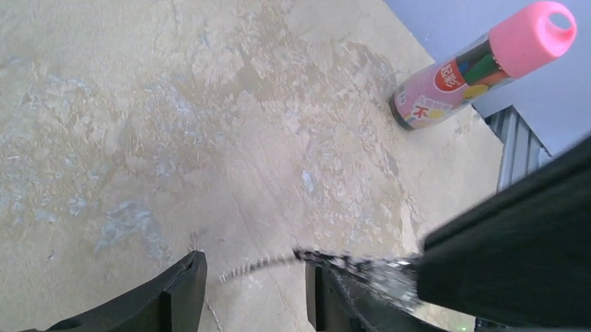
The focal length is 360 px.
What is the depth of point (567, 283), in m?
0.070
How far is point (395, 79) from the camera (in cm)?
34.7
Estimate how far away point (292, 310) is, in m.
0.220
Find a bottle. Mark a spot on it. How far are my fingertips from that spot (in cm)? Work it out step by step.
Where the fingertips would meet: at (260, 259), depth ≈ 14.8 cm
Bottle: at (524, 42), depth ≈ 23.9 cm
Forward = object depth - fingertip depth = 23.9 - 14.8 = 9.1 cm
Right of the fingertips ≈ 17.4 cm
Down from the fingertips ≈ -13.1 cm
Total distance = √(forward² + right² + down²) = √(9.1² + 17.4² + (-13.1)²) = 23.6 cm
